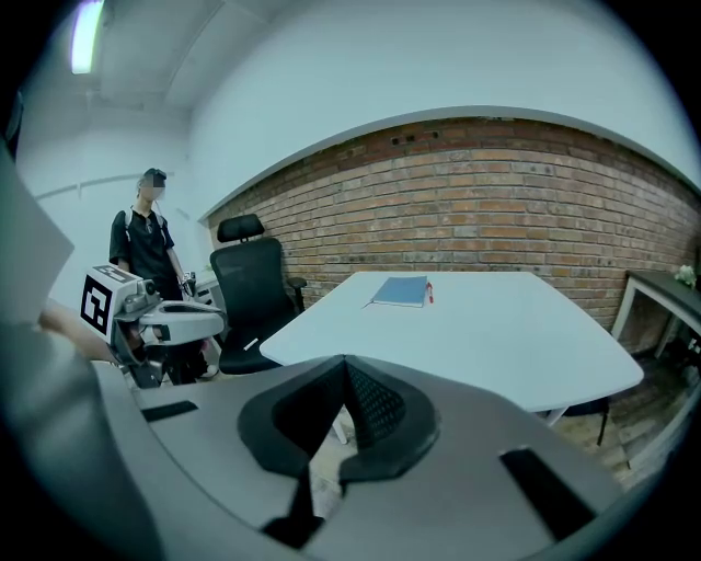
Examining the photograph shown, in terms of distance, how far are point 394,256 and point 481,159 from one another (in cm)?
63.8

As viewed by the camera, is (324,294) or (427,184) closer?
(427,184)

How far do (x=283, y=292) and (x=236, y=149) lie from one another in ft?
4.00

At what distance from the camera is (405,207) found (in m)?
0.76

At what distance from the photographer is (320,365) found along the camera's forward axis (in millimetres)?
93

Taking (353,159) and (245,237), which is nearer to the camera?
(353,159)

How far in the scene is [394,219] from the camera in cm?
80.0

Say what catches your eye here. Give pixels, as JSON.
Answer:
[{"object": "person", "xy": [147, 237]}]

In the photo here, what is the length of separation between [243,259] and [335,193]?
0.79 meters

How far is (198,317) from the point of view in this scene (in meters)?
0.15

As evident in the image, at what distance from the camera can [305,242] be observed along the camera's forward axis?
1.11 metres

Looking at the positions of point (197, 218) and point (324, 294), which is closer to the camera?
point (324, 294)

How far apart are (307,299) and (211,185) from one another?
152.6cm

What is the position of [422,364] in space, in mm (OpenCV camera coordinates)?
(129, 152, 248)

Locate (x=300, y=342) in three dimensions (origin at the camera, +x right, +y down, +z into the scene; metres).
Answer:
(-0.103, 0.151, 0.350)

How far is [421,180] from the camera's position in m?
0.69

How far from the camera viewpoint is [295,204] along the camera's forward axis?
1.06 m

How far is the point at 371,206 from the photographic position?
32.85 inches
